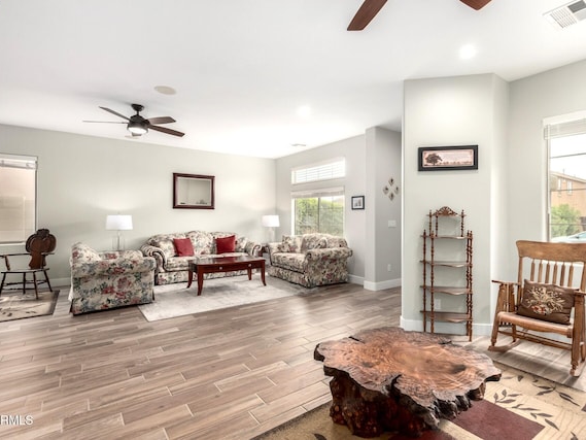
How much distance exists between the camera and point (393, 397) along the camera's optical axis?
1516mm

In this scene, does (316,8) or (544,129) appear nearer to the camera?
(316,8)

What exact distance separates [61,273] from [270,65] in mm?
5245

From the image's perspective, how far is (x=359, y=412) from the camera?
180 centimetres

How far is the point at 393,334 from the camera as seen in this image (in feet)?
6.98

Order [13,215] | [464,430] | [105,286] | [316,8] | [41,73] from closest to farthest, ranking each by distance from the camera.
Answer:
[464,430], [316,8], [41,73], [105,286], [13,215]

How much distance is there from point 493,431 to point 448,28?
2.87 meters

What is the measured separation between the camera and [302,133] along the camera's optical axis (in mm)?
5628

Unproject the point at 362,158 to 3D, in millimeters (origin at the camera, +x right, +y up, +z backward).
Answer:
(1277, 1146, -5747)

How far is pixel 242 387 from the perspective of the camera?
2.29 metres

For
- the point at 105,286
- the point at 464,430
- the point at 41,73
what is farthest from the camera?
the point at 105,286

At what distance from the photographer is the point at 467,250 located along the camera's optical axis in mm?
3363

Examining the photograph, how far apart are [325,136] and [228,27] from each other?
359cm

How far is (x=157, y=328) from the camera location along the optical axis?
349 cm

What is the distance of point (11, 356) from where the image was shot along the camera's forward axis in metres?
2.78

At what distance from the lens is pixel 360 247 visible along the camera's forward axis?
225 inches

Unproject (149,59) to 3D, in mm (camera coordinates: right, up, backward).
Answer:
(-1393, 1562, -2985)

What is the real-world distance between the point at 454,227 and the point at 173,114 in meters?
4.12

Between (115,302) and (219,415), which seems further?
(115,302)

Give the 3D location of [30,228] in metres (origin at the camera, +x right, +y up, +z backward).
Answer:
(-4.60, -0.14, -5.35)

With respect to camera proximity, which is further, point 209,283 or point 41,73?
point 209,283

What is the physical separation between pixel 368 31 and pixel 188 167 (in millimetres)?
5188

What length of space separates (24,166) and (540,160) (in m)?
7.49
